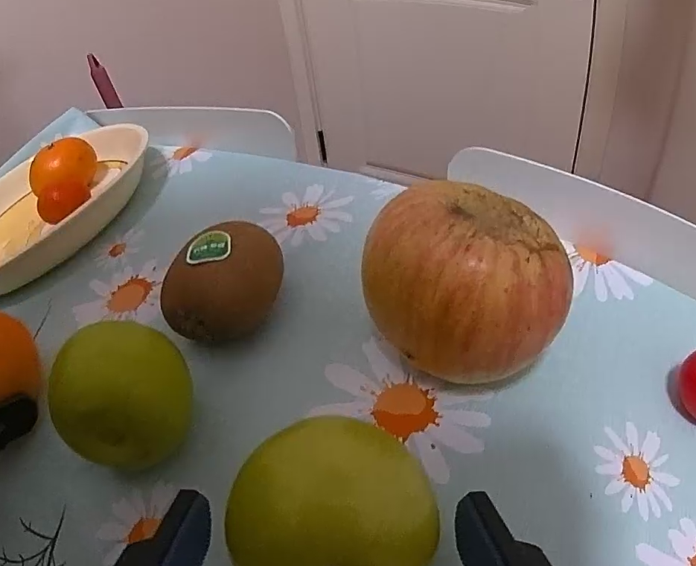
Operator: Camera distance of the surface at (396, 295)?
Robot: 13.5 centimeters
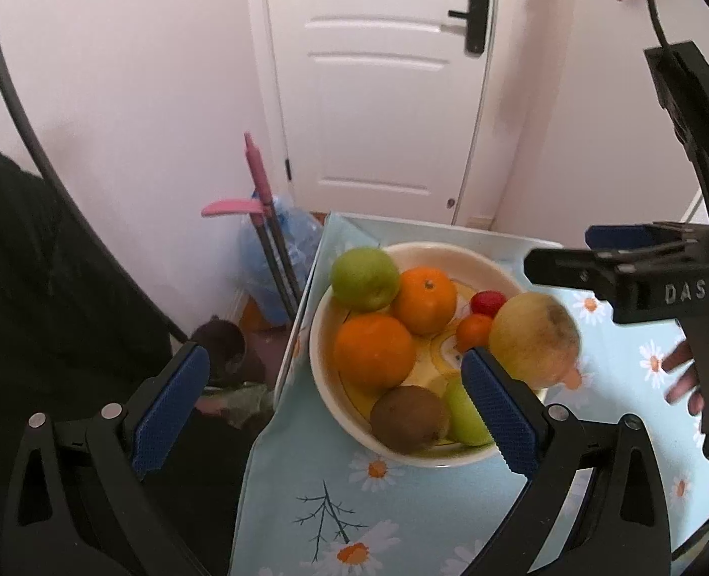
Operator: Camera distance of the surface at (237, 237)?
Robot: 103.5 centimeters
